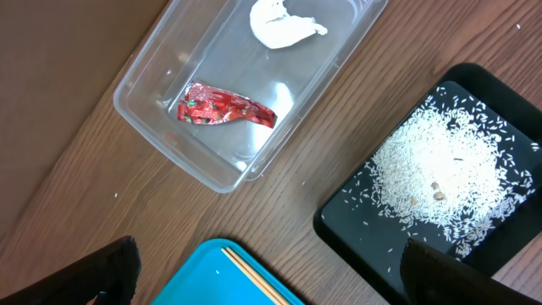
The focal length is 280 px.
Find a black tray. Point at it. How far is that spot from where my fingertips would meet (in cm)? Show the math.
Where the fingertips would meet: pixel (267, 252), depth ≈ 9.5 cm
Black tray: pixel (351, 228), depth ≈ 36.5 cm
Ahead = object depth - fingertip depth = 36.5 - 9.5 = 27.0 cm
Right of the fingertips ≈ 11.1 cm
Down from the fingertips ≈ 6.8 cm
Straight-line distance = √(ahead² + right² + down²) = √(27.0² + 11.1² + 6.8²) = 30.0 cm
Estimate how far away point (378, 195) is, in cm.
35.9
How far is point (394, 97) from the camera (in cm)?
36.2
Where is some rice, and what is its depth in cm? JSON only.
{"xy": [440, 169], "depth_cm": 34.6}
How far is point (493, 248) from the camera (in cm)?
32.7
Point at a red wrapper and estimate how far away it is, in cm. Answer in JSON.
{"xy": [226, 108], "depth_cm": 37.1}
